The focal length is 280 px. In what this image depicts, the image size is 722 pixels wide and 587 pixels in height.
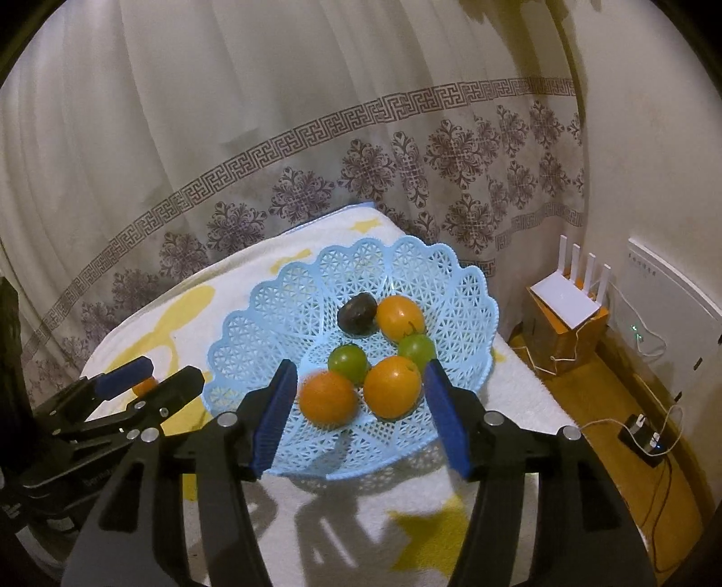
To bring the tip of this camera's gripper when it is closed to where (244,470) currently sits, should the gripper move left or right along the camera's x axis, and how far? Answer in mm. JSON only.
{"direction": "left", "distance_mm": 32}

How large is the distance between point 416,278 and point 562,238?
2.599 ft

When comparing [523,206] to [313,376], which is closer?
[313,376]

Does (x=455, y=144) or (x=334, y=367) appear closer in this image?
(x=334, y=367)

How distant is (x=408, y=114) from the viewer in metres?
0.413

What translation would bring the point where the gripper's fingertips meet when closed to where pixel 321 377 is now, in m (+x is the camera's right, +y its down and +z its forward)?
(-0.023, 0.014, 0.036)

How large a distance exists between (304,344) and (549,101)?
2.752 ft

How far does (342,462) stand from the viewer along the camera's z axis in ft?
0.428

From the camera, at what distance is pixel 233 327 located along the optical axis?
0.754ft

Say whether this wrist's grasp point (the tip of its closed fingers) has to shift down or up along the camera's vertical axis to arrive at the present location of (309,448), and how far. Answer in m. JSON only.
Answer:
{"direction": "down", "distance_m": 0.056}

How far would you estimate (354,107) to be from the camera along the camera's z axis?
46.5cm

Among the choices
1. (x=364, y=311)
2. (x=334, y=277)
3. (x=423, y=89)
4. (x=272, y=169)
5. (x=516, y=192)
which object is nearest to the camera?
(x=364, y=311)

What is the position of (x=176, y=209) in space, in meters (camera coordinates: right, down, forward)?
(-0.393, -0.189, 0.486)

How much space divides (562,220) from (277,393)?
0.957 meters

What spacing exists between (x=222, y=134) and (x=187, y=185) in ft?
0.415

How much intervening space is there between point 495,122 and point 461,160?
20.6 cm

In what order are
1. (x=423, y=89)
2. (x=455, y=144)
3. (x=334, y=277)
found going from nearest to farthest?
(x=334, y=277)
(x=423, y=89)
(x=455, y=144)

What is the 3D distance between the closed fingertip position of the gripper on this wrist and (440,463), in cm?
8.1

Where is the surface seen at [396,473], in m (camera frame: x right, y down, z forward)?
(0.023, 0.108, 0.143)

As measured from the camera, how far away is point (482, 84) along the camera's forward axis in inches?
18.03

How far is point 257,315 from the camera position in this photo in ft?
0.822

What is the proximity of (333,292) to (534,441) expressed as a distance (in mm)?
233

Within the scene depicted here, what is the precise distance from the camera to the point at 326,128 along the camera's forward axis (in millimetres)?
476

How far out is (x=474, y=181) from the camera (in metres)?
0.495

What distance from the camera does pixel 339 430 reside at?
170 mm

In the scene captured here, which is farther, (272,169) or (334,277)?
(272,169)

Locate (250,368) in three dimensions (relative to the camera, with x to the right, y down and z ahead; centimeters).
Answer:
(-9.1, 6.0, 21.6)
